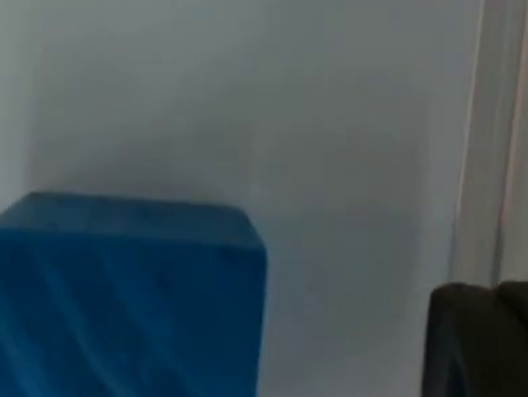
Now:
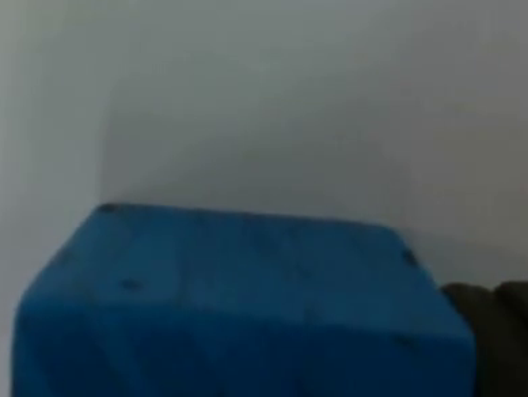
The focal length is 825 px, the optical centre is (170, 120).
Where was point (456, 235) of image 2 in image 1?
[179, 196]
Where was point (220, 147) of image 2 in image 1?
[3, 152]
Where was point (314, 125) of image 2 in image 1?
[69, 128]
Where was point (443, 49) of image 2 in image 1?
[151, 63]
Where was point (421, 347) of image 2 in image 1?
moved
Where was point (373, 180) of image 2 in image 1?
[116, 162]
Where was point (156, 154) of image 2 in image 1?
out of view
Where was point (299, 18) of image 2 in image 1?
[48, 51]
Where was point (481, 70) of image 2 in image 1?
[178, 75]
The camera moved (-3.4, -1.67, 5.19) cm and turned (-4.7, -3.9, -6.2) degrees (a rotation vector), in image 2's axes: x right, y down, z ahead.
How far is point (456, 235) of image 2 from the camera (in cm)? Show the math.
Same point in image 1: (179, 196)
Lens distortion: small
Without the rotation = (179, 196) rotated by (4.7, 3.9, 6.2) degrees = (230, 132)
Parallax in x = 230 - 456 = -226 px
Pixels from centre = 230 - 170 = 60 px
Depth = (focal length * move right - pixels from centre * move ahead) / parallax = (825 * (-3.4) - 60 * 5.19) / (-226) = (-2805 - 311.4) / (-226) = -3116.4 / (-226) = 13.8 cm
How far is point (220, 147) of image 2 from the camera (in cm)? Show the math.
Same point in image 1: (3, 152)
Lens distortion: small
Without the rotation = (3, 152) rotated by (4.7, 3.9, 6.2) degrees = (62, 69)
Parallax in x = 62 - 220 = -158 px
Pixels from centre = 62 - 170 = -108 px
Depth = (focal length * move right - pixels from centre * move ahead) / parallax = (825 * (-3.4) - (-108) * 5.19) / (-158) = (-2805 - (-560.52)) / (-158) = -2244.48 / (-158) = 14.2 cm
